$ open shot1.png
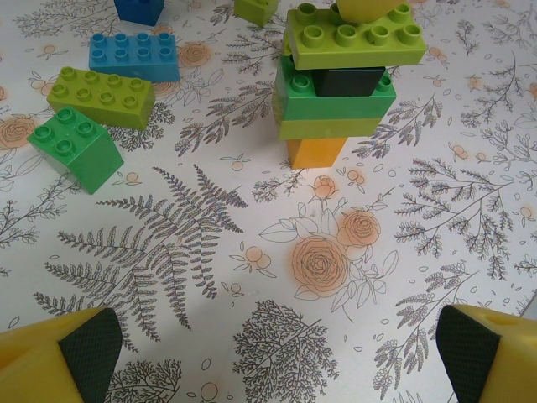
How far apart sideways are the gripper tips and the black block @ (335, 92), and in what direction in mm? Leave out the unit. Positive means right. 32
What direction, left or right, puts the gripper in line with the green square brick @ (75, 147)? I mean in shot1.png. left
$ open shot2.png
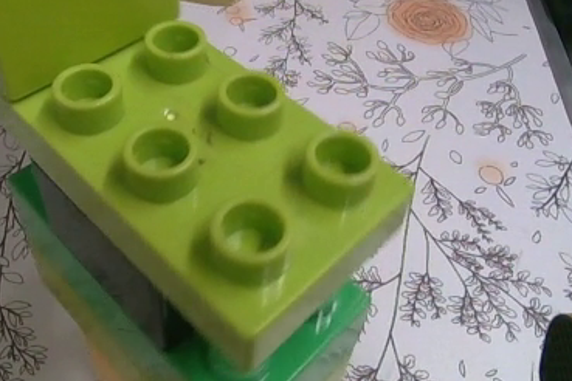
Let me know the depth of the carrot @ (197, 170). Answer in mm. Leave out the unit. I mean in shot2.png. 74
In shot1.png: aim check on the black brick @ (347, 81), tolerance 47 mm no
